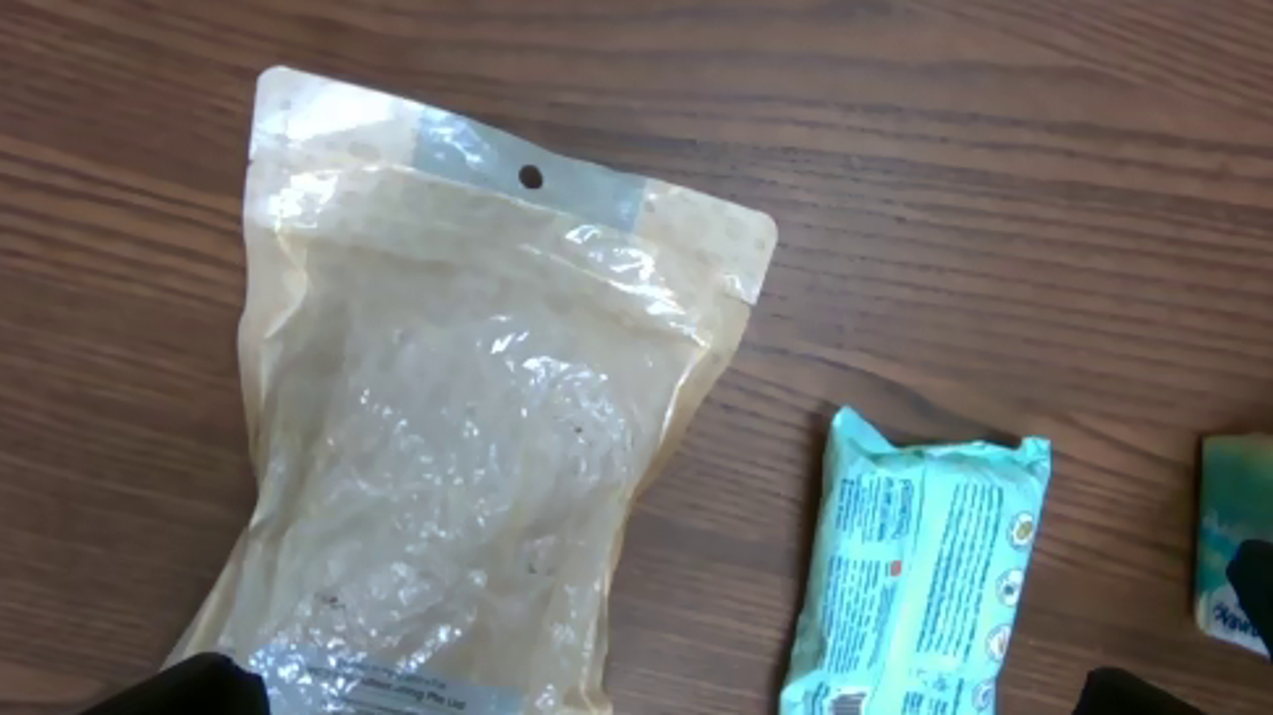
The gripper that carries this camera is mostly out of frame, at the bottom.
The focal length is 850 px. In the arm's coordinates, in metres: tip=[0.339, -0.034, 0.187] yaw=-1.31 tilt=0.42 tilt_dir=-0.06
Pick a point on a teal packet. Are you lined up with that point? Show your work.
Teal packet: pixel (931, 506)
Going straight down, the gripper lands at: (576, 488)
Error right in the picture ≈ 0.115 m
Error up in the picture ≈ -0.008 m
Picture right, in the arm's axes = (cos(yaw), sin(yaw)) = (cos(-1.31), sin(-1.31)) = (0.258, -0.966)
Picture up, in the arm's axes = (-sin(yaw), cos(yaw)) = (0.966, 0.258)
Move = error right × picture right + error up × picture up = 0.115 × (0.258, -0.966) + (-0.008) × (0.966, 0.258) = (0.022, -0.113) m
Goal = tip + move = (0.339, -0.034) + (0.022, -0.113) = (0.361, -0.147) m
Length of the move = √(0.022² + (-0.113)²) = 0.115 m
Lined up (within 0.02 m)? 0.115 ≥ 0.02, so no
